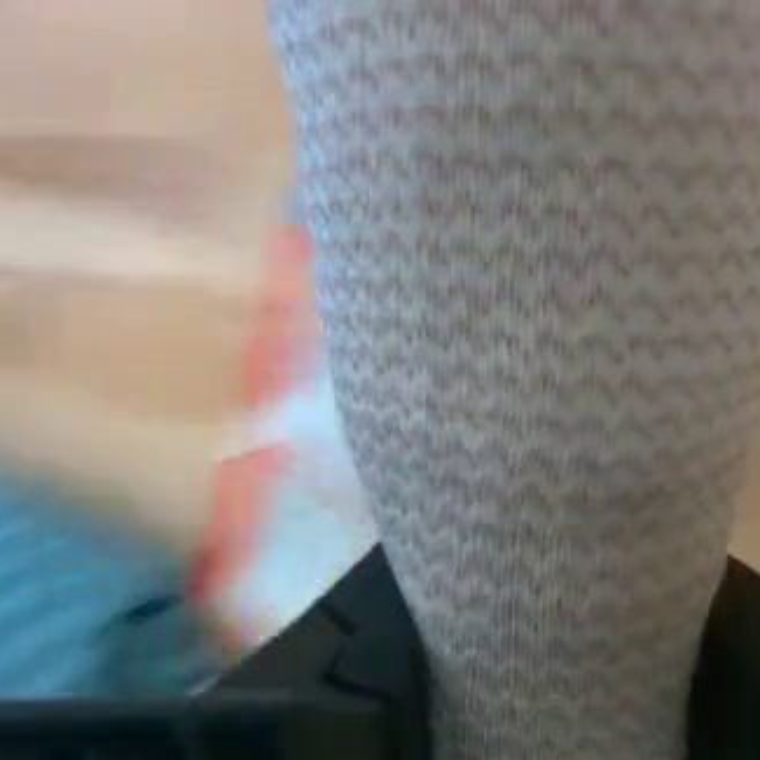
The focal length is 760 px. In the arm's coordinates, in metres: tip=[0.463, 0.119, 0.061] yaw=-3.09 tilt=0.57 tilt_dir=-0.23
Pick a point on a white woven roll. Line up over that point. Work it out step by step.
White woven roll: at (553, 305)
Spot straight below the gripper: (681, 465)
Gap right in the picture: about 0.018 m (measured parallel to the ground, though from here the point appears left of the landing spot)
Gap up in the picture: about 0.037 m
Picture right, in the arm's axes = (cos(yaw), sin(yaw)) = (cos(-3.09), sin(-3.09)) = (-0.999, -0.052)
Picture up, in the arm's axes = (-sin(yaw), cos(yaw)) = (0.052, -0.999)
Move = gap right * picture right + gap up * picture up = 0.018 * (-0.999, -0.052) + 0.037 * (0.052, -0.999) = (-0.016, -0.038) m
New position = tip + move = (0.463, 0.119) + (-0.016, -0.038) = (0.447, 0.081) m
Distance to move = sqrt((-0.016)^2 + (-0.038)^2) = 0.041 m
Lined up already (within 0.02 m)? 0.041 >= 0.02, so no
